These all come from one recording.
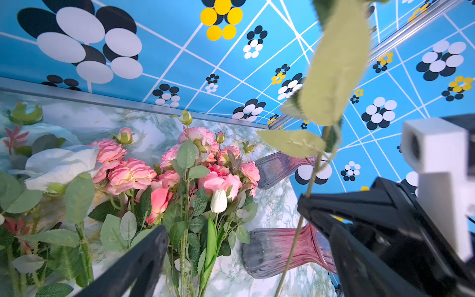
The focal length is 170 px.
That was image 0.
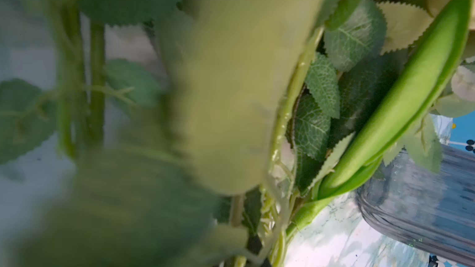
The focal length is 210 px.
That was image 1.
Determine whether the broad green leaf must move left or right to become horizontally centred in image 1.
Left.
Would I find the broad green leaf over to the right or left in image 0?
Left.
